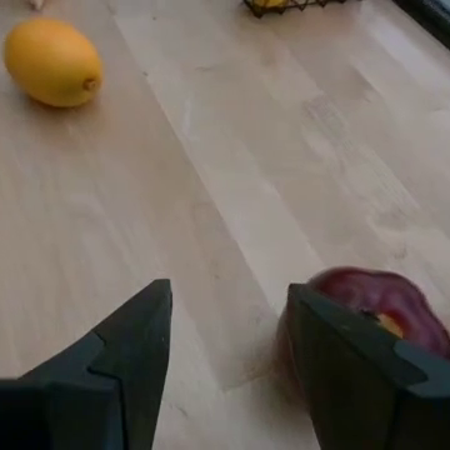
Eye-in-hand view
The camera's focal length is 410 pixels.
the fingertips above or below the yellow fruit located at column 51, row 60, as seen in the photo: below
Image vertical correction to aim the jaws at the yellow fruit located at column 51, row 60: up
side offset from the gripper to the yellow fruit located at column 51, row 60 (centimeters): left: 11
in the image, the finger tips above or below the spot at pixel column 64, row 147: below
